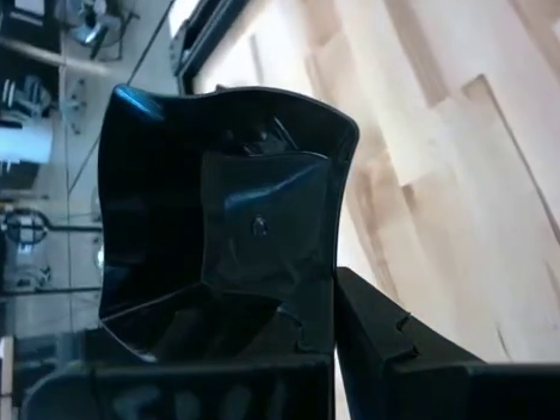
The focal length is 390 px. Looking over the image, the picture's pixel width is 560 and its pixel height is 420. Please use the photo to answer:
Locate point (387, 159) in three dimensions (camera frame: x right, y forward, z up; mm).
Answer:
(88, 311, 41)

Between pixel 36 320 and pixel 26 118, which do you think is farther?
pixel 26 118

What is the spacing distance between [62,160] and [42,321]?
1.98m

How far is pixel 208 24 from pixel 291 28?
0.17 metres

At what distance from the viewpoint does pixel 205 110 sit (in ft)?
0.41

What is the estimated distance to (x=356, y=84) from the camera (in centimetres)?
34.2

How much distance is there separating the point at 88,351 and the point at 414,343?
2.70m

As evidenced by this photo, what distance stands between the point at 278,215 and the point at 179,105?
4.7 cm

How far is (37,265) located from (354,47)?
5.78 metres

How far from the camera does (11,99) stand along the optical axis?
4266mm

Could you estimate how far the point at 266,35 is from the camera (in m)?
0.46

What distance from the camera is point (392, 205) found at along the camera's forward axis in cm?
30.3

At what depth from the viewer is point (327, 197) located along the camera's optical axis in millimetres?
115

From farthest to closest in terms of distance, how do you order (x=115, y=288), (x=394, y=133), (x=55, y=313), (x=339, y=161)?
(x=55, y=313) → (x=394, y=133) → (x=115, y=288) → (x=339, y=161)

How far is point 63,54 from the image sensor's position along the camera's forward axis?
15.773 ft

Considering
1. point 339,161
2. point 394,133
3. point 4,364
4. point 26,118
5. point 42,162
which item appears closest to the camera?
point 339,161

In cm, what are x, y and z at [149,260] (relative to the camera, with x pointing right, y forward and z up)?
(-4.5, 13.8, -1.8)

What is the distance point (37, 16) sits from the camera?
151.31 inches

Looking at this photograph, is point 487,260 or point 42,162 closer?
point 487,260

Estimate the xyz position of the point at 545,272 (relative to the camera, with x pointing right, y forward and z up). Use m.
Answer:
(0.156, 0.216, -0.037)

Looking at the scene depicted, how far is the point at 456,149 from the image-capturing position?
26.5 cm

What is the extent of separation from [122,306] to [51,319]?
4.53 meters

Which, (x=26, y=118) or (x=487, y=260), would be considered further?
(x=26, y=118)
